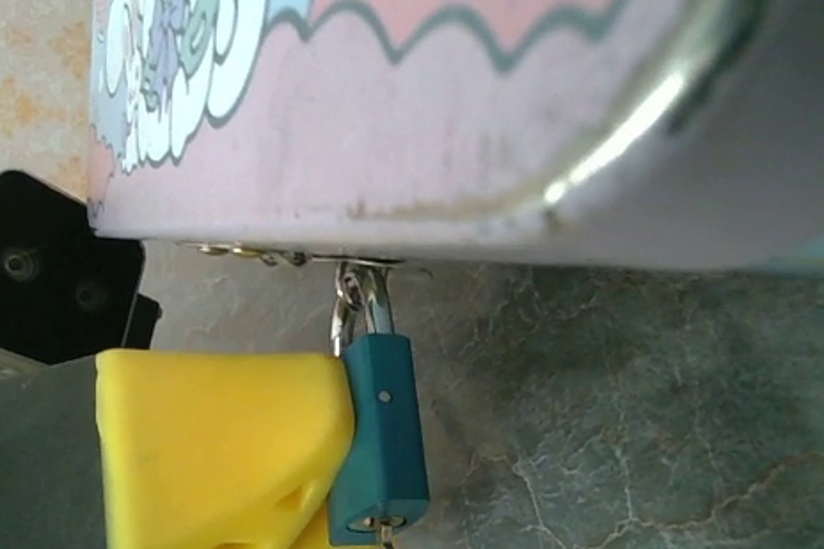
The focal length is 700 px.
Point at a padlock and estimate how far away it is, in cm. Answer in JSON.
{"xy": [380, 489], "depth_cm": 9.4}
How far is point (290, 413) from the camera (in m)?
0.098
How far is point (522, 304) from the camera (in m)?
0.141
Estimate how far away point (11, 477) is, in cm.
10.6
